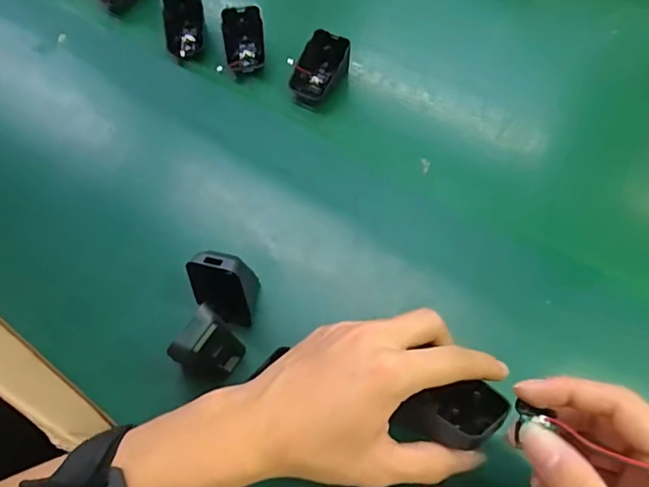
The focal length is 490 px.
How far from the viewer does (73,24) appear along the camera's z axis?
585 millimetres

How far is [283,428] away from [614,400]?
0.155 metres

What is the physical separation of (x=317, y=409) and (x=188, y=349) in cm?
12.1

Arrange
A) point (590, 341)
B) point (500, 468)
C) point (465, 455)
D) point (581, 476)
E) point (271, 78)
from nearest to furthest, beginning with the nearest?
point (581, 476), point (465, 455), point (500, 468), point (271, 78), point (590, 341)

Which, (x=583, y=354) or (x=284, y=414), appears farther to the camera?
(x=583, y=354)

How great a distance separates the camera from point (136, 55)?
54.8 centimetres

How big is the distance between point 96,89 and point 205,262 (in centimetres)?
30.8

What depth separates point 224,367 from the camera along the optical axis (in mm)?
366

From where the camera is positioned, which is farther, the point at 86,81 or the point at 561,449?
the point at 86,81

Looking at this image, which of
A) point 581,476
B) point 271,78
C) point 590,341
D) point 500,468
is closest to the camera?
point 581,476

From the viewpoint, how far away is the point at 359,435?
0.238 meters

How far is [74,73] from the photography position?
1.797ft

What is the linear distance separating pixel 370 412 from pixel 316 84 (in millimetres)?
360

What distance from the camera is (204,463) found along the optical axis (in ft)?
0.763

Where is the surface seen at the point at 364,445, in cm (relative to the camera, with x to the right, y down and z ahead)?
(2.0, 9.9, 23.9)

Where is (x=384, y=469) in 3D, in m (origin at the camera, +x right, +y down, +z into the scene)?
(0.030, 0.112, 0.243)

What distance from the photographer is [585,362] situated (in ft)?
4.350

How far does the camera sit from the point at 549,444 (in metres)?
0.229

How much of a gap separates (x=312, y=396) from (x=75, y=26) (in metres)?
0.558

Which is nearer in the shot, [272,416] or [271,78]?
[272,416]

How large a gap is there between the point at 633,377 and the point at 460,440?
1225 mm

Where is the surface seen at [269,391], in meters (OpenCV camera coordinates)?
(-0.028, 0.076, 0.253)

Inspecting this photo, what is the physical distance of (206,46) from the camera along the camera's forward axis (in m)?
0.558
